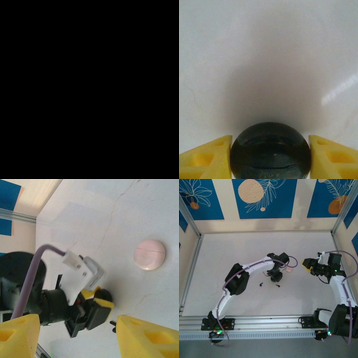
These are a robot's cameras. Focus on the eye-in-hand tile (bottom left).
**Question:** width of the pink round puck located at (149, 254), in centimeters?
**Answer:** Looks like 4.7 cm.

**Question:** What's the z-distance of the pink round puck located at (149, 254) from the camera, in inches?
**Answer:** Looks like 8.8 in.

